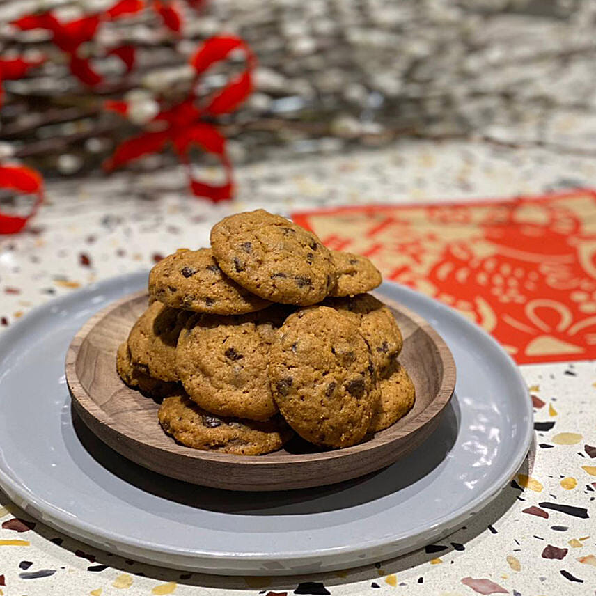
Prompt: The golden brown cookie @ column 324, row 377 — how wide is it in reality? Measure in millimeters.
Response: 58 mm

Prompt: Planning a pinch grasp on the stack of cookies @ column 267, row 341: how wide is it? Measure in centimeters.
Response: 11.5 cm

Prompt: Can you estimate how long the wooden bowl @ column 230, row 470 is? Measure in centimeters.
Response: 15.2 cm

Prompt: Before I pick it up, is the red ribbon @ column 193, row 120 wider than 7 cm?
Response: Yes

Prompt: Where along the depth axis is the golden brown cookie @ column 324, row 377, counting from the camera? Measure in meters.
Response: 0.487 m

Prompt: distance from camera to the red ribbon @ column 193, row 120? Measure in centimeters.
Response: 85.3 cm

